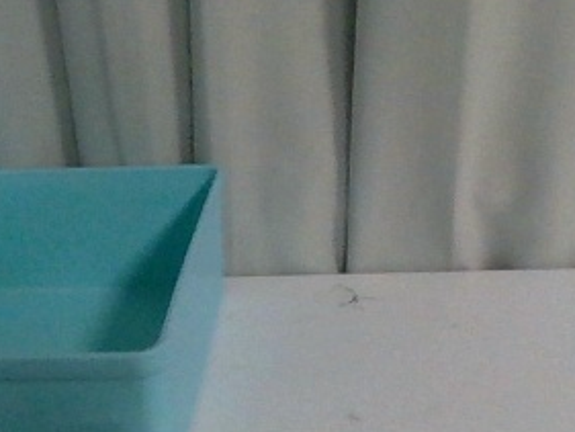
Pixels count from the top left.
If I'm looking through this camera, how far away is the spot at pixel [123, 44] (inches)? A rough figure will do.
22 in.

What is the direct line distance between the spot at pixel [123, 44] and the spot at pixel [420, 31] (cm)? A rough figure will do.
20 cm.

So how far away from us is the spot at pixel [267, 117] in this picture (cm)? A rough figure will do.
59 cm.

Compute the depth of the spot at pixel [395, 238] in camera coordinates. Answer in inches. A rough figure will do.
25 in.

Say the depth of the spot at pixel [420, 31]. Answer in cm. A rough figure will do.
55 cm.

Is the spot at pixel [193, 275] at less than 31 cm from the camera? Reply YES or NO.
NO.

